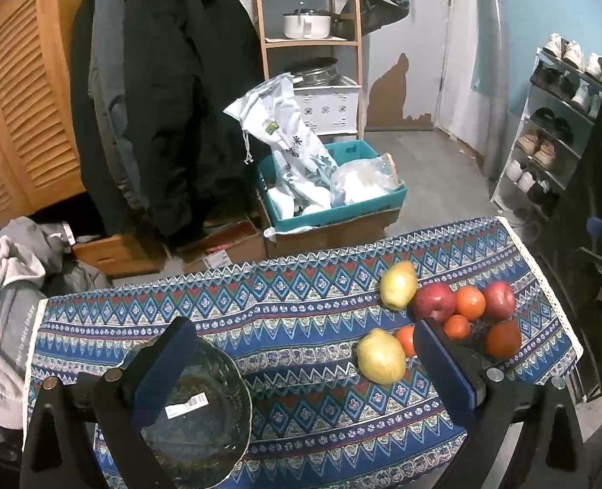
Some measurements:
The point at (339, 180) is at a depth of 65.0 cm.
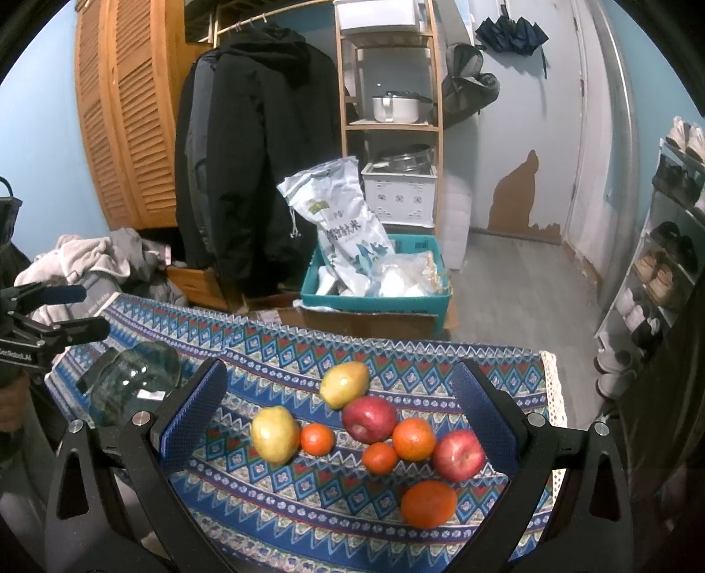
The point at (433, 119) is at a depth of 72.2 cm.
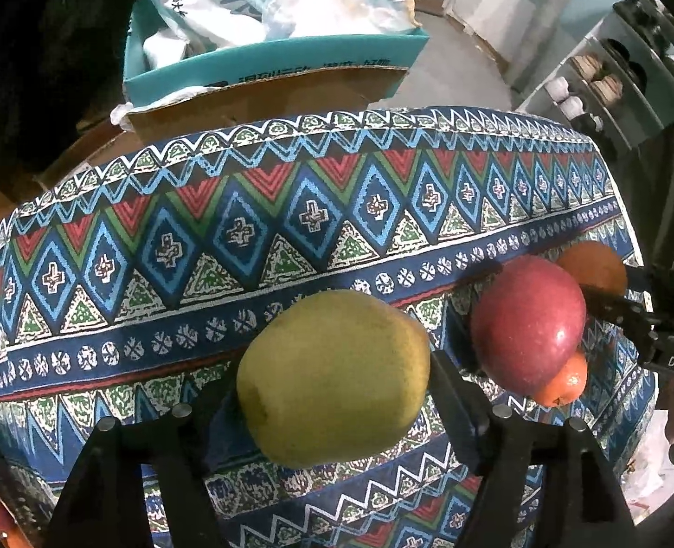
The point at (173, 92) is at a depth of 19.8 cm.
